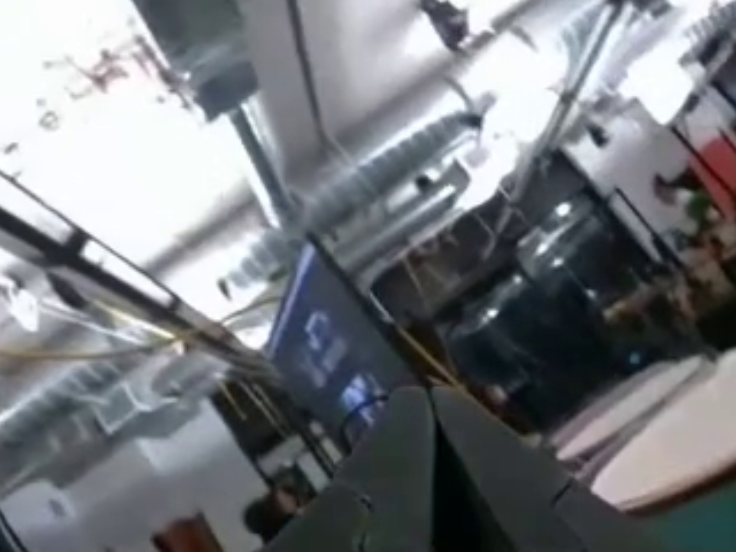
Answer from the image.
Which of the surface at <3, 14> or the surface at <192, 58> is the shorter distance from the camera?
surface at <3, 14>
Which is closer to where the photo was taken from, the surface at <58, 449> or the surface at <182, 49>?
surface at <182, 49>
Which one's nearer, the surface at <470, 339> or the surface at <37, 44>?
surface at <37, 44>
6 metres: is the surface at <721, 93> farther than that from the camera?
No.
